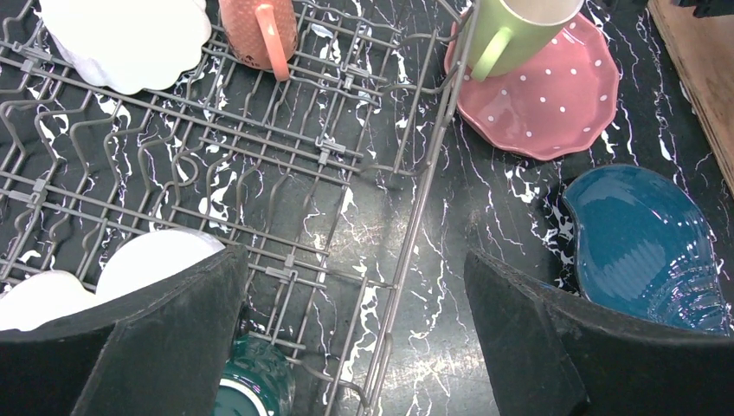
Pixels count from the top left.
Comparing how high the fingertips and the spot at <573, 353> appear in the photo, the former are higher.
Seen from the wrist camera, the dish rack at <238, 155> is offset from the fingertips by 12 cm left.
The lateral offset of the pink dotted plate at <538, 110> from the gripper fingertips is 19 cm right.
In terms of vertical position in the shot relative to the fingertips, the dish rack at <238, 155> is further up.
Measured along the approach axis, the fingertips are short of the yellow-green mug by 23 cm.
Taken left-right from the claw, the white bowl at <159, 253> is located 15 cm left.
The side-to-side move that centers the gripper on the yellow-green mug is 13 cm right.
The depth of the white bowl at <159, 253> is 28 cm.
